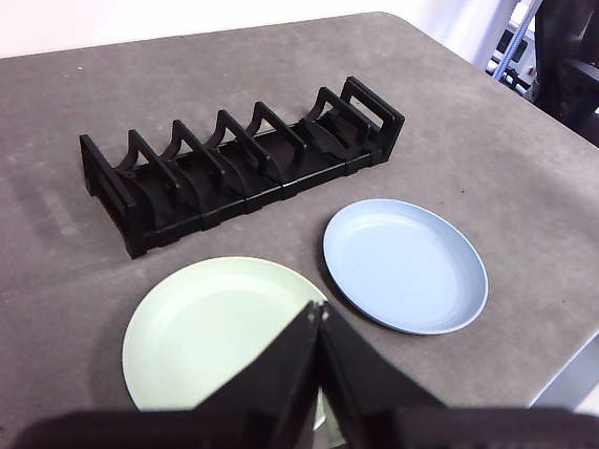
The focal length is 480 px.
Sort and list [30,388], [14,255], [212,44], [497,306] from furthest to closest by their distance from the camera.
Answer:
1. [212,44]
2. [497,306]
3. [14,255]
4. [30,388]

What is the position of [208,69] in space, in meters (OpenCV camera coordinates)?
(-0.151, -0.257, 0.796)

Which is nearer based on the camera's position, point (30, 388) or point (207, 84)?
point (30, 388)

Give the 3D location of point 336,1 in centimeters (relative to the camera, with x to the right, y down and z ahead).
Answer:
(8.1, -49.2, 104.7)

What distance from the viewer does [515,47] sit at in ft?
4.305

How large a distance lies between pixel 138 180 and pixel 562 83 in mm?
1434

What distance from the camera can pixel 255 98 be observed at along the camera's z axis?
2.513 feet

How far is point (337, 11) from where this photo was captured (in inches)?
42.12

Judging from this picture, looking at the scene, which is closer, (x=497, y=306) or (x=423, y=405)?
(x=423, y=405)

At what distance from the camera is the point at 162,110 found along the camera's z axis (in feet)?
2.281

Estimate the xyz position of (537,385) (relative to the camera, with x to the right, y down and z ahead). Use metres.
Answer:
(0.249, 0.169, 0.493)

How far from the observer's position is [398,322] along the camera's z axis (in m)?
0.514

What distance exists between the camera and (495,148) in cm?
80.8

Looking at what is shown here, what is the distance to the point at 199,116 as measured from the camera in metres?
0.702

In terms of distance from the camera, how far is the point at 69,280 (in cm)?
48.0

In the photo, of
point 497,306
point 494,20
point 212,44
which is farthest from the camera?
point 494,20

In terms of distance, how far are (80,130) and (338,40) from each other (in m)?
0.565

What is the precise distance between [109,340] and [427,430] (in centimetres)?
44.4

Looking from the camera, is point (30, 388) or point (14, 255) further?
point (14, 255)

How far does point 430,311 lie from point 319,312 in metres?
0.441

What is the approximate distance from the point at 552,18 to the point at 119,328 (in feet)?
5.202

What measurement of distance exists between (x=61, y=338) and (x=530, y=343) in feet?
1.582

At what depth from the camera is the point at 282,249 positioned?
559 mm
